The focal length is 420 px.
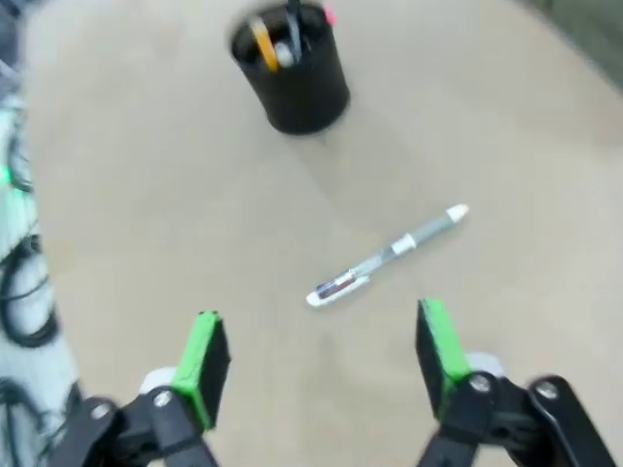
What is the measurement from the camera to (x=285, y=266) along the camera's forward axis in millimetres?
335

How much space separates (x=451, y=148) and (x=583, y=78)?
16.6cm

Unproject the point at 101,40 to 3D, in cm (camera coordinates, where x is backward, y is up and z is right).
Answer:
(-50.0, 27.3, -29.9)

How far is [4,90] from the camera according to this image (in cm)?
196.6

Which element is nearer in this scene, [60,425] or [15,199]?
[60,425]

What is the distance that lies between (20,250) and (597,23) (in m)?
0.900

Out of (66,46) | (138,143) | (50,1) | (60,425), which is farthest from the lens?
(50,1)

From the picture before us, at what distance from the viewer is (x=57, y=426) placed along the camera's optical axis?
0.479 meters

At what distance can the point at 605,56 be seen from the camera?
404 millimetres

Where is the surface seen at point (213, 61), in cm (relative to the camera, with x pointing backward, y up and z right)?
(-42.8, 19.0, -10.8)

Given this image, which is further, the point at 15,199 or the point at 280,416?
the point at 15,199

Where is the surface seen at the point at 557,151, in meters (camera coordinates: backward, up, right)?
(-0.313, 0.070, 0.212)

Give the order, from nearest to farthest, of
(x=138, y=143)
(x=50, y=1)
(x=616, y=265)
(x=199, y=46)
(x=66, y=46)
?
(x=616, y=265) < (x=138, y=143) < (x=199, y=46) < (x=66, y=46) < (x=50, y=1)

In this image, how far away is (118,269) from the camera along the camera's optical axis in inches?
14.57

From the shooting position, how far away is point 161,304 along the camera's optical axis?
349 mm

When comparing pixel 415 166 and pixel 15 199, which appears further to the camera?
pixel 15 199

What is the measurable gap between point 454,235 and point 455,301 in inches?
2.05

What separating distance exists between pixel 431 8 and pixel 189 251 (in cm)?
34.8

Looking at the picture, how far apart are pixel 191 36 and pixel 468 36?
315 millimetres

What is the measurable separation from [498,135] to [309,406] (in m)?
0.271

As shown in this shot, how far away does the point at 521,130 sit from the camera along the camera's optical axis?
1.069 feet

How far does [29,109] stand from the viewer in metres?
0.493

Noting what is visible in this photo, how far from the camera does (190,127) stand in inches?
15.88
